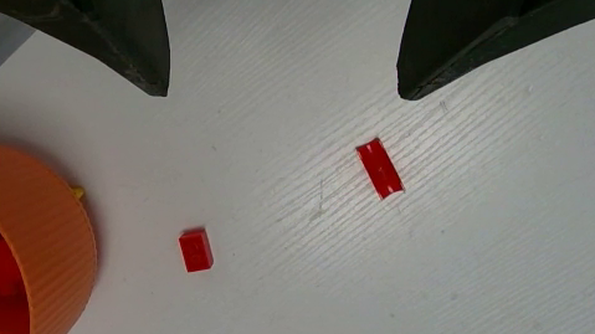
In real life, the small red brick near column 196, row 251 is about 3 cm long.
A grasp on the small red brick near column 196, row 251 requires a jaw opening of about 2 cm.
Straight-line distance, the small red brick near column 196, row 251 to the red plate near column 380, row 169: 13 cm.
